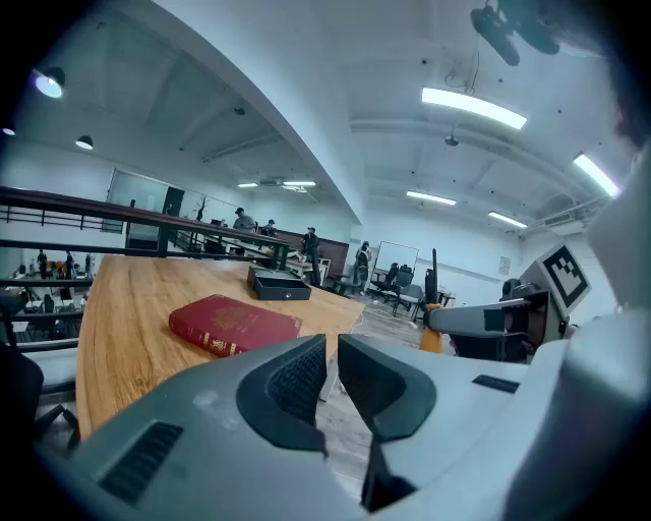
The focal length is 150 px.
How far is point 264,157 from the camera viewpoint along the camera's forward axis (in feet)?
12.407

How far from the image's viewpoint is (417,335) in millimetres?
2307

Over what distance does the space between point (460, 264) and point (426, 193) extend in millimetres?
2520

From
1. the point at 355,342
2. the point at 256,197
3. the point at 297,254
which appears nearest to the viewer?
the point at 355,342

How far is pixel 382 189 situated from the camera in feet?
14.167

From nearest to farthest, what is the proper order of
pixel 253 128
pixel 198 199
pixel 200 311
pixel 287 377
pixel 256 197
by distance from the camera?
pixel 287 377 < pixel 200 311 < pixel 253 128 < pixel 198 199 < pixel 256 197

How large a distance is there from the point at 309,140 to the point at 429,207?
427.1 centimetres

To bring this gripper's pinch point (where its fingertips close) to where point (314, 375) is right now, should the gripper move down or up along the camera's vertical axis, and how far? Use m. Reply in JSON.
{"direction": "down", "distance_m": 0.023}

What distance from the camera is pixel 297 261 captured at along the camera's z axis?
2194 millimetres

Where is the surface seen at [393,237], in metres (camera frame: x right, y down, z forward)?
(2.023, -0.682, 4.552)

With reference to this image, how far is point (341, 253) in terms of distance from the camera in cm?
502.6

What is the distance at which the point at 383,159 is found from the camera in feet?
9.891

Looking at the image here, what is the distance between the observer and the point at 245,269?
0.941 metres

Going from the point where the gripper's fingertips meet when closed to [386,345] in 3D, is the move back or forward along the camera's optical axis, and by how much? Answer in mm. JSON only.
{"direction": "back", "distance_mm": 30}

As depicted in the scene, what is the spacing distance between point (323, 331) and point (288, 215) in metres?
5.539

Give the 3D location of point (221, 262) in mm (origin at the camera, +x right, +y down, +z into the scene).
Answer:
(-723, 17, 920)

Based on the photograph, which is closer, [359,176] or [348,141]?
[348,141]

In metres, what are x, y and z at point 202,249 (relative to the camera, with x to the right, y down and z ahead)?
(-2.770, -0.214, 2.858)

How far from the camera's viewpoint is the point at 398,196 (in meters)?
4.373

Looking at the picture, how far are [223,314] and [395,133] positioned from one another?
3.404 metres

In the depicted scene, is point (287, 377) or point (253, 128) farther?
point (253, 128)

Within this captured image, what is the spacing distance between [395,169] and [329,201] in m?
2.537

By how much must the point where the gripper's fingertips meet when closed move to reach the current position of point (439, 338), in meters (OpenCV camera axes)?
(0.109, 0.029, 0.020)

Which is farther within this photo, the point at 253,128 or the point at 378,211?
the point at 378,211

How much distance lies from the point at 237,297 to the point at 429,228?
5158 millimetres

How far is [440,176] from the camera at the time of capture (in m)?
2.842

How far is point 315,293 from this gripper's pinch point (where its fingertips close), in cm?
73.1
